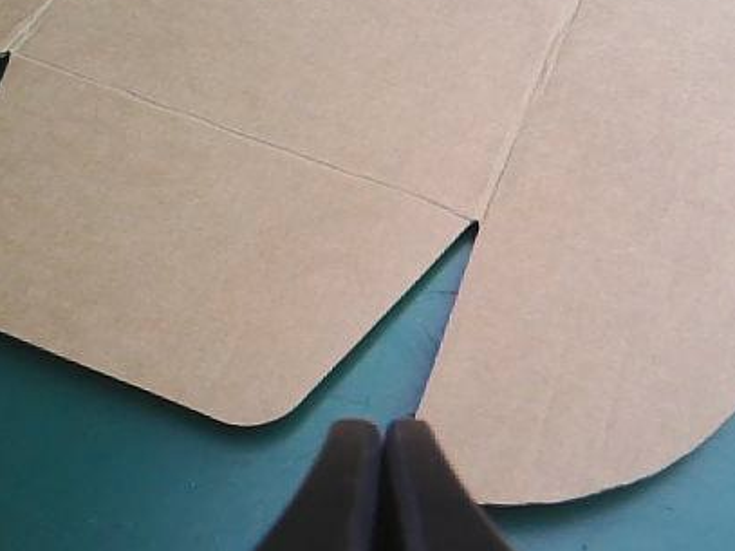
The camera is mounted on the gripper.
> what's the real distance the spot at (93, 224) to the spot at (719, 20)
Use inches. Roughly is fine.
10
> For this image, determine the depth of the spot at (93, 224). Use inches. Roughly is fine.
11
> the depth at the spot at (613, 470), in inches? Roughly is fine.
10
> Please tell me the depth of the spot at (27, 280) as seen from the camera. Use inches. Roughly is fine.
11
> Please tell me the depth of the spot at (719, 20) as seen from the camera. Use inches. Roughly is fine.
14
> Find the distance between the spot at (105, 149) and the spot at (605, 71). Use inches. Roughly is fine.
7
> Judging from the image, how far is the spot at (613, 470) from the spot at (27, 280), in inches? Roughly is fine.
7
